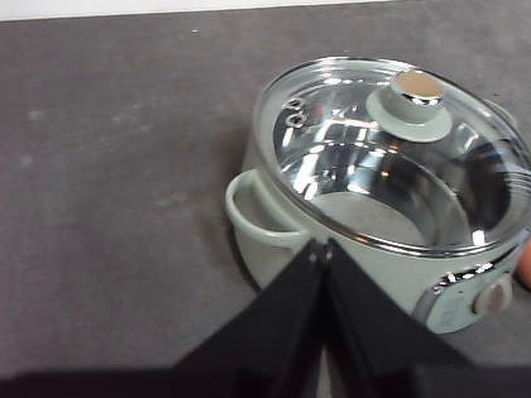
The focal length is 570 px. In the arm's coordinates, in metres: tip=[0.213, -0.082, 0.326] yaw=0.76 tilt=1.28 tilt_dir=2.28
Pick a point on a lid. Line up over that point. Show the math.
Lid: at (395, 156)
Spot straight below the gripper: below the picture
Gap right in the picture ≈ 0.118 m
Gap up in the picture ≈ 0.355 m
Picture right, in the arm's axes = (cos(yaw), sin(yaw)) = (cos(0.76), sin(0.76)) = (0.725, 0.689)
Picture up, in the arm's axes = (-sin(yaw), cos(yaw)) = (-0.689, 0.725)
Move = gap right · picture right + gap up · picture up = 0.118 · (0.725, 0.689) + 0.355 · (-0.689, 0.725) = (-0.159, 0.339) m
Target = tip + move = (0.213, -0.082) + (-0.159, 0.339) = (0.054, 0.257) m
Distance to move = √((-0.159)² + 0.339²) = 0.374 m
Lined up before moving (within 0.02 m)? 0.374 ≥ 0.02, so no
